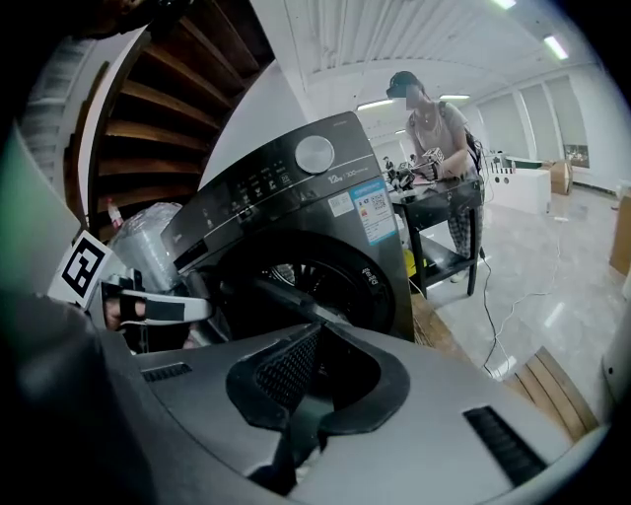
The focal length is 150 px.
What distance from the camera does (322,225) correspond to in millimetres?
262

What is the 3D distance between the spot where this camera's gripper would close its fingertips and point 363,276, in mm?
227

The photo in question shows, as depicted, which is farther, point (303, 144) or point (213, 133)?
point (213, 133)

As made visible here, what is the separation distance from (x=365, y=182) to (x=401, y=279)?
223 millimetres

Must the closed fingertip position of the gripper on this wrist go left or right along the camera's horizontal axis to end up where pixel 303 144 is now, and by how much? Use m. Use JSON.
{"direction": "left", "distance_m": 0.023}

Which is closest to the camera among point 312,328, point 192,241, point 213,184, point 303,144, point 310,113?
point 312,328

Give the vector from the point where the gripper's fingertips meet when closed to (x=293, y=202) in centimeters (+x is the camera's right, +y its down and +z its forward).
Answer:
(-4.3, -13.9, 14.3)

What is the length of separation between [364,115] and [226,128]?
3.933 m

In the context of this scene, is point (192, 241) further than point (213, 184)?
Yes

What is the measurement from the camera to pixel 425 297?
0.824m

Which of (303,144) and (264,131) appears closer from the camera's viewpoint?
(303,144)

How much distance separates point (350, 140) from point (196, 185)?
2078mm

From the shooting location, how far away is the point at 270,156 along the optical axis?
225 millimetres

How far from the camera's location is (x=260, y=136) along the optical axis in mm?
1311

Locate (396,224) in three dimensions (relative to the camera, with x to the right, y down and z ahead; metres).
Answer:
(0.146, -0.054, 0.272)

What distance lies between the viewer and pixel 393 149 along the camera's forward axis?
4658mm

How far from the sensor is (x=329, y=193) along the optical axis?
0.804ft

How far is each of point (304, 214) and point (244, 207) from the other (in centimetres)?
11.5

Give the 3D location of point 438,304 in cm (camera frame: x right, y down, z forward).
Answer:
(92.2, 41.7, 97.0)

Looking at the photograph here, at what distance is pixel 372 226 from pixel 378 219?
0.056 ft

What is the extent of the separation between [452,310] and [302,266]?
4.009ft

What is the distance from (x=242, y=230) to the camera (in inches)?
10.48

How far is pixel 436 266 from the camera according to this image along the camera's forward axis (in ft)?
2.852

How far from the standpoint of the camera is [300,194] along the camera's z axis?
0.804 ft

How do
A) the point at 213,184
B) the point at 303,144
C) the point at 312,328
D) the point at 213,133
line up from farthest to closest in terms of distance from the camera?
the point at 213,133 > the point at 213,184 > the point at 303,144 > the point at 312,328

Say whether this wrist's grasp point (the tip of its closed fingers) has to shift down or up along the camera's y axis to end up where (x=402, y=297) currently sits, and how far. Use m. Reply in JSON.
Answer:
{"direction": "down", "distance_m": 0.059}

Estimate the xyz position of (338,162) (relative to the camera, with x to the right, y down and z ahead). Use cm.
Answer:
(2.8, -15.2, 22.8)
